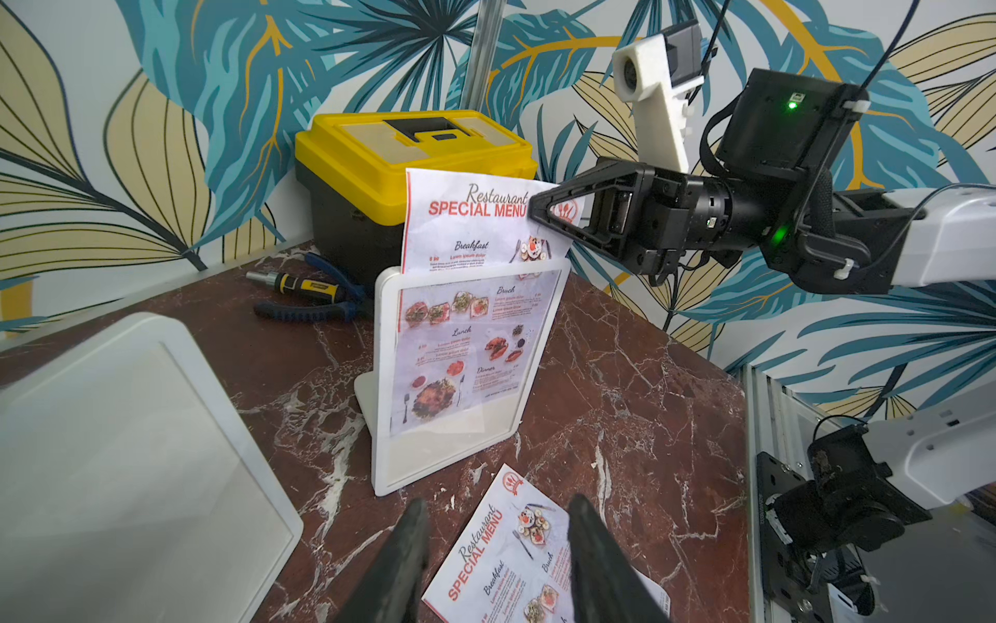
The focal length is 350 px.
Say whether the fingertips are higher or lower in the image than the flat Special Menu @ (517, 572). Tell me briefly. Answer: The fingertips are higher in the image.
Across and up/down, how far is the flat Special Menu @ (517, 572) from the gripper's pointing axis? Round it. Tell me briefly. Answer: Shift 1 inch to the right and 10 inches down.
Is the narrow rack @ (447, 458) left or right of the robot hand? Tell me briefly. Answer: Should be left.
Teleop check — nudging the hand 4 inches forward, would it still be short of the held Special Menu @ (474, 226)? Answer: Yes.
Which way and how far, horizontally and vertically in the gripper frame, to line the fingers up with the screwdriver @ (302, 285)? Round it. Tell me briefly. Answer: The gripper should go 10 inches left and 3 inches down.
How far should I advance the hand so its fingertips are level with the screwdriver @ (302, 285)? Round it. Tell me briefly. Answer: The screwdriver @ (302, 285) is 14 inches ahead.
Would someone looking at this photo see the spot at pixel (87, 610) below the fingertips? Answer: Yes.
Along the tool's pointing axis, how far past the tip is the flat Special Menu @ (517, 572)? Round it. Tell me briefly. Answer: 5 inches from the fingertips.
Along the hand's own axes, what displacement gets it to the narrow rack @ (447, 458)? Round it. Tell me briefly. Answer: You'd move 2 inches left, 8 inches down and 8 inches forward.
